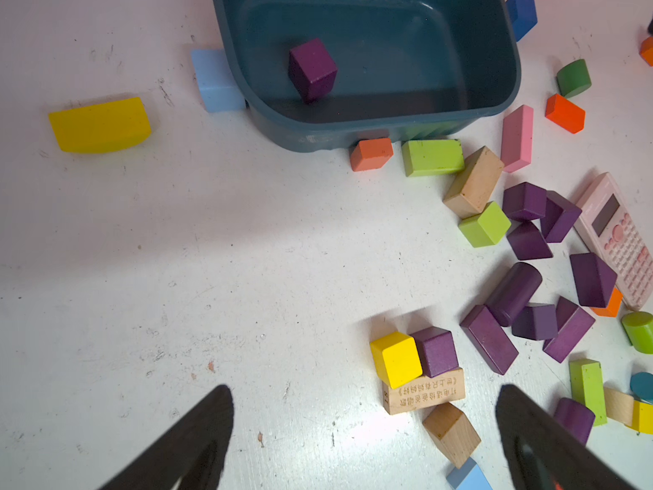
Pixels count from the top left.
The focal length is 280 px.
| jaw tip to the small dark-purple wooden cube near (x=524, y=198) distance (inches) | 10.5 |
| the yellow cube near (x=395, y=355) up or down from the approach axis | down |
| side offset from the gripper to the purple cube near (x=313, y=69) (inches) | left 1.6 |
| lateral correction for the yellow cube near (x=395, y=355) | right |
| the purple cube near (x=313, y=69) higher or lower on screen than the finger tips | higher |
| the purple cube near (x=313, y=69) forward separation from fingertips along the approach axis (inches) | 7.7 |
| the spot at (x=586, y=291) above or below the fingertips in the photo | above |
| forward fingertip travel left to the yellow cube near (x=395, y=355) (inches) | 3.9 |
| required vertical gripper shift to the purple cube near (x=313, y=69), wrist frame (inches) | up 4.0 |
